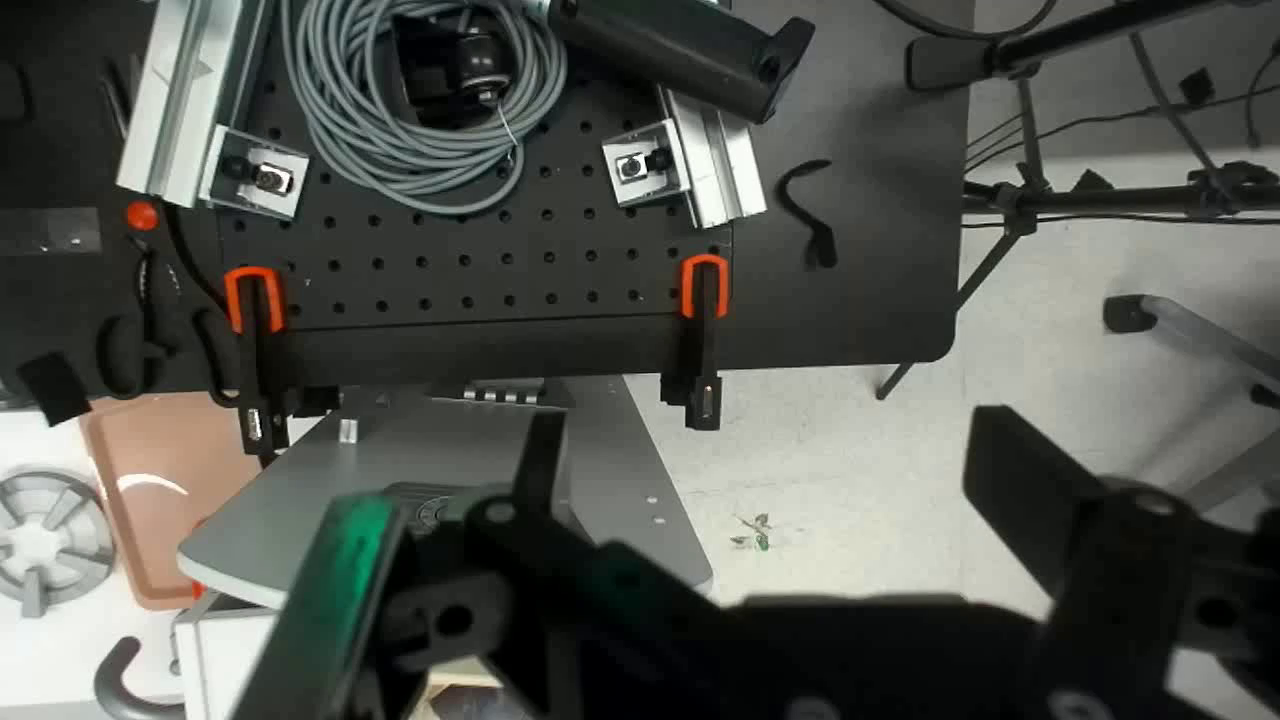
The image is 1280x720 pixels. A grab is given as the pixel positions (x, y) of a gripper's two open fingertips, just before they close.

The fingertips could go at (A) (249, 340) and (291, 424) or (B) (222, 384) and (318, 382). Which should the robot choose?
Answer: B

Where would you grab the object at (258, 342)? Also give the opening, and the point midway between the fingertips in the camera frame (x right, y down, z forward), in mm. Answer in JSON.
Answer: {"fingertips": [[224, 367], [306, 353]], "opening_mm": 49, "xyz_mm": [-223, 0, 439]}

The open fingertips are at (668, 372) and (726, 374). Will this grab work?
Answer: Yes

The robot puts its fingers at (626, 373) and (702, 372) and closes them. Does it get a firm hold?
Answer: No

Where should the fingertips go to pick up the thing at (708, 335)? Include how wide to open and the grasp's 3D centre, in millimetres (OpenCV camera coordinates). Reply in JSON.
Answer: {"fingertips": [[666, 339], [725, 338]], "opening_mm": 38, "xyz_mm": [36, -13, 462]}

